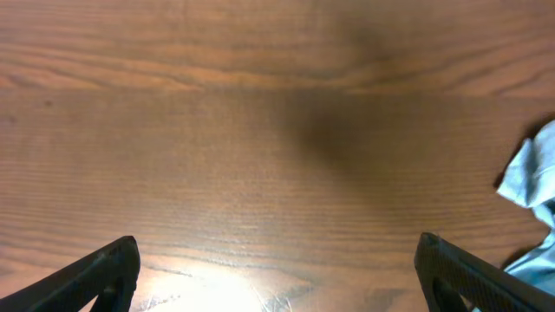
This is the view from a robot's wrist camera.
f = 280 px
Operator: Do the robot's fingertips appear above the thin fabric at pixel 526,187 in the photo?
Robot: no
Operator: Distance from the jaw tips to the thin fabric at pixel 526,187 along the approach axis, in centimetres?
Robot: 14.7
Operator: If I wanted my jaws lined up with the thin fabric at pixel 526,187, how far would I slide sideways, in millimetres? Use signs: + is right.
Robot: 227
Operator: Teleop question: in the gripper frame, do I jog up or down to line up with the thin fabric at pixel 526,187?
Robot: down
